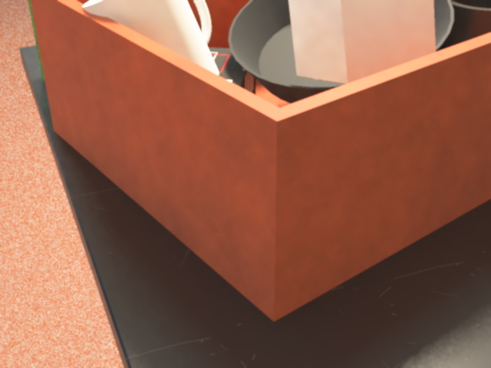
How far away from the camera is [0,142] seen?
7.134 ft

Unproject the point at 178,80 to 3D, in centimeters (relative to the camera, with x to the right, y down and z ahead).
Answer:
(-5.0, -7.7, 50.3)

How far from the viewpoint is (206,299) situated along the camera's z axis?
1.744 feet

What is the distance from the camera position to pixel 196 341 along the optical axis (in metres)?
0.493

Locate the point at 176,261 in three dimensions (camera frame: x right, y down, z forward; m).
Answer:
(-0.059, 0.066, 0.572)

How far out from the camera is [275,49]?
77.8cm

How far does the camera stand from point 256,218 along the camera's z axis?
0.479 m

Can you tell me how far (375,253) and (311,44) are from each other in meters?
0.206

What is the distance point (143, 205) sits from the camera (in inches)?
25.10

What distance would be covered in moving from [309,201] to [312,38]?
20.9 cm

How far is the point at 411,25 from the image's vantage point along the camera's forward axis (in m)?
0.609

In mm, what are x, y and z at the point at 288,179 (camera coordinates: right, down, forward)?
(29, -3, 450)

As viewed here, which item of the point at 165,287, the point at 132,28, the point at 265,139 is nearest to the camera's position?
the point at 265,139

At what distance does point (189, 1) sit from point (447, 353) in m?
0.514

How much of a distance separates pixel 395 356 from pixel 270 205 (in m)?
0.143

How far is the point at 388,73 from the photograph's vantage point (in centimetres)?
48.1

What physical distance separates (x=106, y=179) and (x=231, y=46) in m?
0.195

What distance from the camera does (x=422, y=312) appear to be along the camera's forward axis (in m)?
0.517

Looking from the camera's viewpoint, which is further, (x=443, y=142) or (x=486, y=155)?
(x=486, y=155)

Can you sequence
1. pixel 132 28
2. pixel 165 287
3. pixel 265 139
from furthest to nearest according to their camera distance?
pixel 132 28, pixel 165 287, pixel 265 139

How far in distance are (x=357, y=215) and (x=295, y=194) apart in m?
0.079

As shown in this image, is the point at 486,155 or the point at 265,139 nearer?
the point at 265,139
